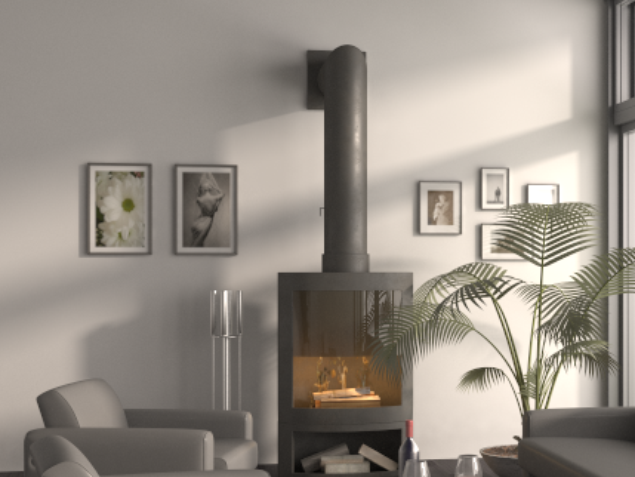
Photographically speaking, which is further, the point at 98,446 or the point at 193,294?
the point at 193,294

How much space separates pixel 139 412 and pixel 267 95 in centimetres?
262

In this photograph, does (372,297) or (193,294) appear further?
(193,294)

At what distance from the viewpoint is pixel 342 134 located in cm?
795

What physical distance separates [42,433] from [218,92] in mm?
3174

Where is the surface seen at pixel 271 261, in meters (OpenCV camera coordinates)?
(-0.29, 0.15, 8.54)

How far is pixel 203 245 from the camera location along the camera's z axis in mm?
8492

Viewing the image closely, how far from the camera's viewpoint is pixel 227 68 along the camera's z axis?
8545 millimetres

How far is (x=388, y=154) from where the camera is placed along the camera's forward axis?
8.63m

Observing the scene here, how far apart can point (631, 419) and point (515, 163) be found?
2.58 m

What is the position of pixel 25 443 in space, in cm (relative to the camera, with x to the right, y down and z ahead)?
(-129, 92, 599)

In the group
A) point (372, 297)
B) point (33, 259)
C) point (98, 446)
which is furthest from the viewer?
point (33, 259)

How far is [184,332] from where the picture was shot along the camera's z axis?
8484mm

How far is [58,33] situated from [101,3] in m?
0.33

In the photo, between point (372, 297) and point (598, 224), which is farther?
point (598, 224)

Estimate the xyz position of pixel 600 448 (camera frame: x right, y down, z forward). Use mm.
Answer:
(1328, 986, 6059)

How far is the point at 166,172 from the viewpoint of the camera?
8.49 metres

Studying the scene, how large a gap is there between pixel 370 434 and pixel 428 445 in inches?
22.5

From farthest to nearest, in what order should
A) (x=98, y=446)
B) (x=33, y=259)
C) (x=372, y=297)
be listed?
(x=33, y=259)
(x=372, y=297)
(x=98, y=446)

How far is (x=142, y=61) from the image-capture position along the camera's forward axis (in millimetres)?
8498

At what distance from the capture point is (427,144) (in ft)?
28.4

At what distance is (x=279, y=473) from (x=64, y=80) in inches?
110

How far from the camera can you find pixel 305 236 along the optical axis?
8.56 m
